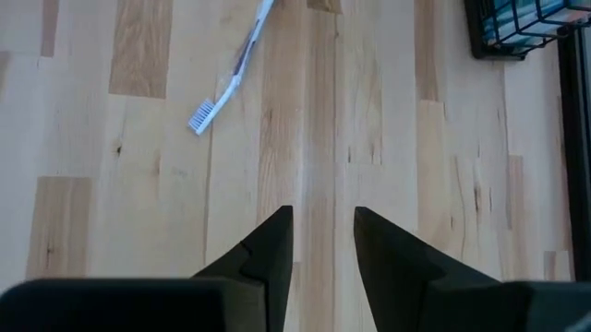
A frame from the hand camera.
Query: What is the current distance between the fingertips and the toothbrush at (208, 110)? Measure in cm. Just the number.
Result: 19.7
